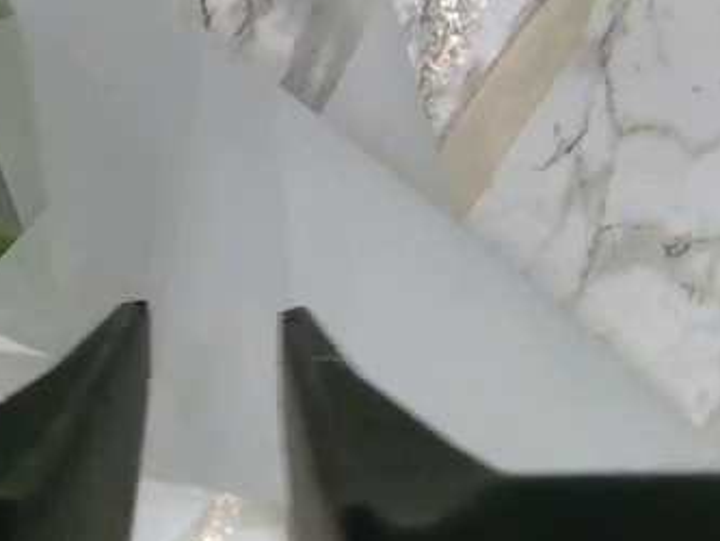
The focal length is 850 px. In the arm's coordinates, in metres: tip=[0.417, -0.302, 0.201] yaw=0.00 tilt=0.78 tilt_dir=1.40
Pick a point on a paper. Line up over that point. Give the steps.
Paper: pixel (191, 189)
Spot straight below the gripper: (155, 221)
Error right in the image: about 0.013 m
Error up in the image: about 0.011 m
Image right, in the arm's axes = (cos(yaw), sin(yaw)) = (cos(0.00), sin(0.00)) = (1.000, 0.000)
Image up, in the arm's axes = (-sin(yaw), cos(yaw)) = (0.000, 1.000)
Move = error right * image right + error up * image up = 0.013 * (1.000, 0.000) + 0.011 * (0.000, 1.000) = (0.013, 0.011) m
Goal = tip + move = (0.417, -0.302) + (0.013, 0.011) = (0.430, -0.291) m
Length of the move = sqrt(0.013^2 + 0.011^2) = 0.017 m
Lined up to begin with (within 0.02 m)? 0.017 < 0.02, so yes
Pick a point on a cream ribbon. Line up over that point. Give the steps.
Cream ribbon: pixel (485, 130)
Spot straight below the gripper: (155, 221)
Error right in the image: about 0.132 m
Error up in the image: about 0.032 m
Image right, in the arm's axes = (cos(yaw), sin(yaw)) = (cos(0.00), sin(0.00)) = (1.000, 0.000)
Image up, in the arm's axes = (-sin(yaw), cos(yaw)) = (0.000, 1.000)
Move = error right * image right + error up * image up = 0.132 * (1.000, 0.000) + 0.032 * (0.000, 1.000) = (0.132, 0.032) m
Goal = tip + move = (0.417, -0.302) + (0.132, 0.032) = (0.549, -0.270) m
Length of the move = sqrt(0.132^2 + 0.032^2) = 0.136 m
Lined up to begin with (within 0.02 m)? 0.136 >= 0.02, so no
